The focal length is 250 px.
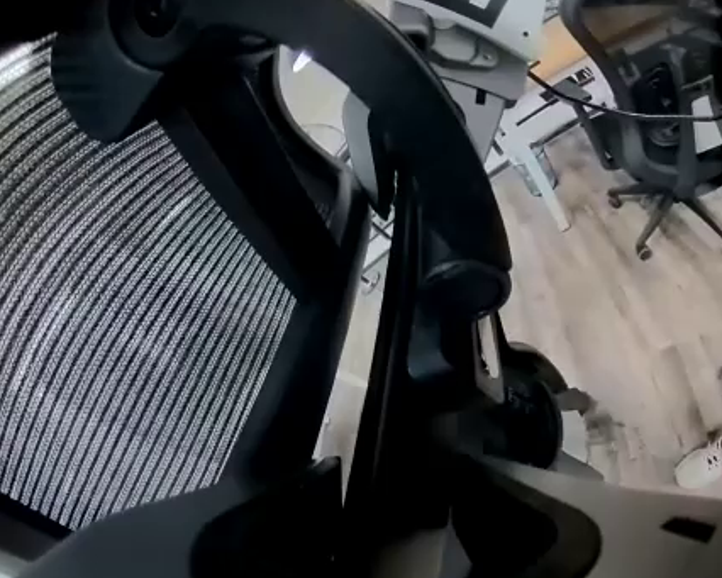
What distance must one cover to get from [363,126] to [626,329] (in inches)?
39.92

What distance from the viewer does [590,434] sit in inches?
20.61

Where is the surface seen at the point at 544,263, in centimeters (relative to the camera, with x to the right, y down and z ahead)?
(83.6, -14.5, 100.4)

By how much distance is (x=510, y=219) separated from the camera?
1332mm

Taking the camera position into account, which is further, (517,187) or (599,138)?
(517,187)

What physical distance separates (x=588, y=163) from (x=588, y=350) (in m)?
1.126

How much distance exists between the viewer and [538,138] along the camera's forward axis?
145.2 centimetres

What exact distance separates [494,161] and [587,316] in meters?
1.421

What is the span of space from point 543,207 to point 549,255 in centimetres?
35.7

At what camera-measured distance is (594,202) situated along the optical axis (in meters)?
0.931

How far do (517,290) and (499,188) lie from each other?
34.96 inches

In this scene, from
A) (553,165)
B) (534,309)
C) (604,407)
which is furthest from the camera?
(553,165)

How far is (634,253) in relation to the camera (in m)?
0.673

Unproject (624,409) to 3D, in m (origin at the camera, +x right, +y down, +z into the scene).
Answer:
(0.807, 0.345, 0.478)

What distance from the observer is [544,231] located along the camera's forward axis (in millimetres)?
1094

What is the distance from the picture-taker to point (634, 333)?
561mm

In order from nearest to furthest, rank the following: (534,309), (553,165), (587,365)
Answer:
1. (587,365)
2. (534,309)
3. (553,165)

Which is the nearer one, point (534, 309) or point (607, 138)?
point (607, 138)

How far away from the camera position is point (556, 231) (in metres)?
1.035

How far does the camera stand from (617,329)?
0.615 metres

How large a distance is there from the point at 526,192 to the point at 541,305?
83.4 centimetres

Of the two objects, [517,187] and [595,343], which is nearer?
[595,343]

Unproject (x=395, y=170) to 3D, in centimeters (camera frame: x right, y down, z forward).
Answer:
(2.6, -9.7, 20.2)
